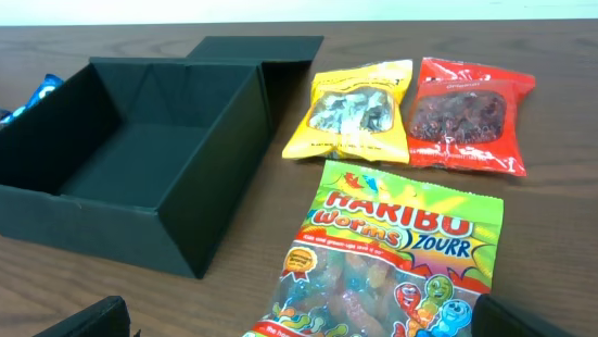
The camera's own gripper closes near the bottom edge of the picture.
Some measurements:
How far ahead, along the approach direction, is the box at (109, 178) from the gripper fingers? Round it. 10 in.
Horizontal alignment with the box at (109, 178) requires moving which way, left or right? Pretty sure it's left.
